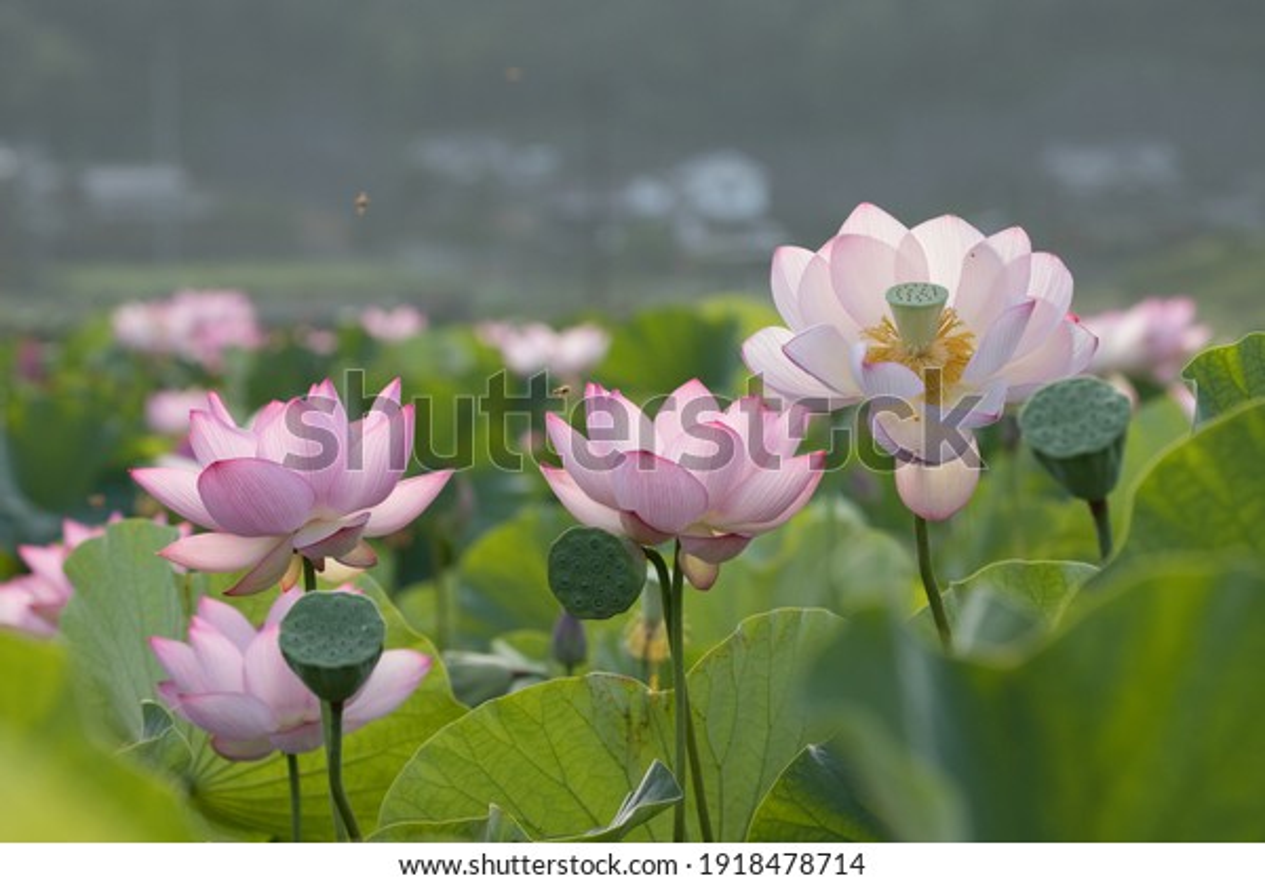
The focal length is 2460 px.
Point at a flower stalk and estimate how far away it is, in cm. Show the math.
Position in the image: (682, 696)
Opposite edges: (677, 544), (705, 841)
Size in the image = sqrt((705 - 677)^2 + (841 - 544)^2) = 298 px
True size ≈ 20.5 cm
Depth = focal length * true size / size in the image = 2460 * 20.5 / 298 = 169.2 cm
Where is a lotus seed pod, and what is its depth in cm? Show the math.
Position in the image: (1078, 435)
Opposite edges: (1061, 382), (1099, 500)
Size in the image = sqrt((1099 - 1061)^2 + (500 - 382)^2) = 124 px
True size ≈ 8.1 cm
Depth = focal length * true size / size in the image = 2460 * 8.1 / 124 = 160.7 cm
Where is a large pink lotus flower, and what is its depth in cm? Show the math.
Position in the image: (920, 340)
Opposite edges: (760, 331), (1093, 352)
Size in the image = sqrt((1093 - 760)^2 + (352 - 331)^2) = 334 px
True size ≈ 22.9 cm
Depth = focal length * true size / size in the image = 2460 * 22.9 / 334 = 168.7 cm
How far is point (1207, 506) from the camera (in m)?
1.462
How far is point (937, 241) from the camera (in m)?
1.722
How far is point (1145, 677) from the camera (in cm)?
120.2
